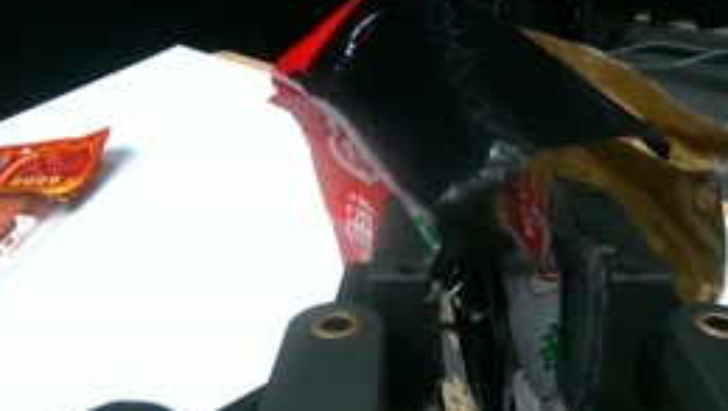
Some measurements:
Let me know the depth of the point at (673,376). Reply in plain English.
6.6 cm or so.
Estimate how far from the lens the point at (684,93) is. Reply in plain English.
It's 168.0 cm away.
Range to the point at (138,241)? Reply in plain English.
That's 44.8 cm.
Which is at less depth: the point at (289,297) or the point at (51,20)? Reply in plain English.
It looks like the point at (289,297) is nearer.
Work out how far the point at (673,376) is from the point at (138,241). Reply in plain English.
Just about 42.7 cm.
